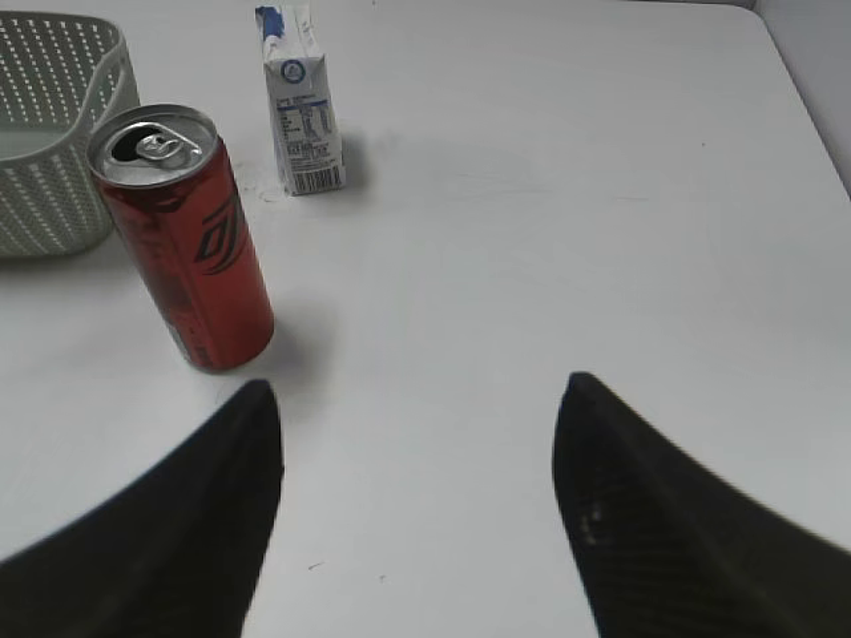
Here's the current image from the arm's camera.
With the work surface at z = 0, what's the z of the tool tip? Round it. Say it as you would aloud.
twenty centimetres
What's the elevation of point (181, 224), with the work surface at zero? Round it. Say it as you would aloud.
twelve centimetres
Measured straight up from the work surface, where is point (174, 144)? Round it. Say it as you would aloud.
fourteen centimetres
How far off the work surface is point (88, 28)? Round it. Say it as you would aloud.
nine centimetres
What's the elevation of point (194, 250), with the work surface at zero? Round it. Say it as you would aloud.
ten centimetres
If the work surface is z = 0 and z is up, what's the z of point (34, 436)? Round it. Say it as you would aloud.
zero centimetres
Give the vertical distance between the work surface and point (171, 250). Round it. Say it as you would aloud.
ten centimetres
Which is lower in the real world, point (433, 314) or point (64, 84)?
point (433, 314)
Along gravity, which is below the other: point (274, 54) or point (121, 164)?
point (274, 54)
